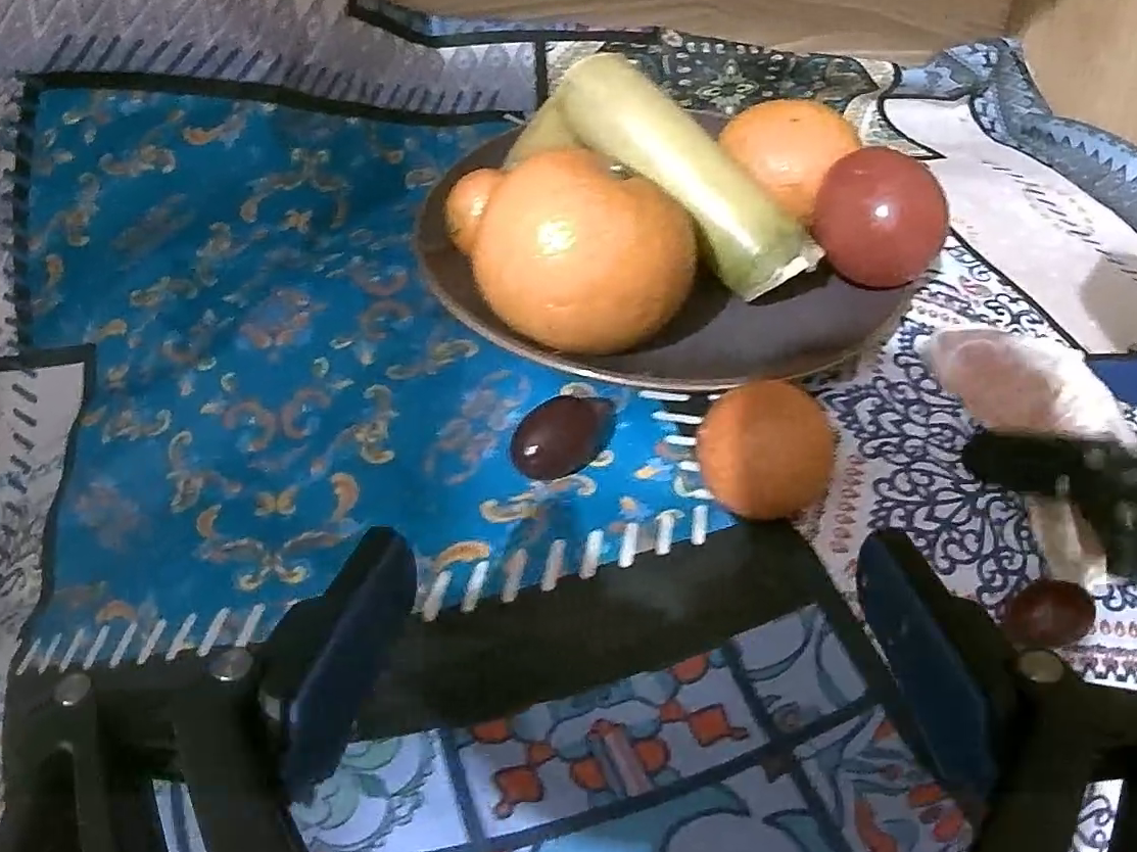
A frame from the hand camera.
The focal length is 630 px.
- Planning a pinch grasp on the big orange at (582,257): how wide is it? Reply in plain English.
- Approximately 2.4 inches.
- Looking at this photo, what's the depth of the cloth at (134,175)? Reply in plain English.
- Around 6.7 inches.
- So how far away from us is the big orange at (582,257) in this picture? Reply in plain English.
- Its depth is about 6.3 inches.
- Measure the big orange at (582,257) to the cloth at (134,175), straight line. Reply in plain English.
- 7.0 inches
